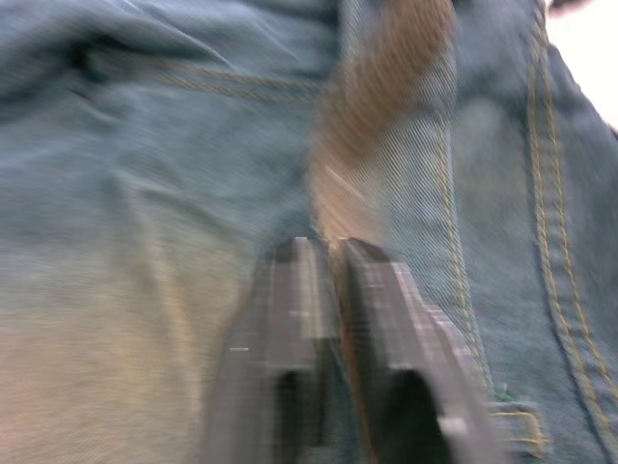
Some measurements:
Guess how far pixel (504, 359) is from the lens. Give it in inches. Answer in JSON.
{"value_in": 3.9}
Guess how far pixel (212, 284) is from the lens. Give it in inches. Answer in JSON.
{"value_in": 4.1}
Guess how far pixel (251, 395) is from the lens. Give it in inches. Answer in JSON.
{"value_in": 2.1}
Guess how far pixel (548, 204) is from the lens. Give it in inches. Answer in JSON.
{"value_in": 4.7}
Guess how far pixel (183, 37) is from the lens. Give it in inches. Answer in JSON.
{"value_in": 5.2}
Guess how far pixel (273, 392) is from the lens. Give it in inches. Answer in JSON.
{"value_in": 2.2}
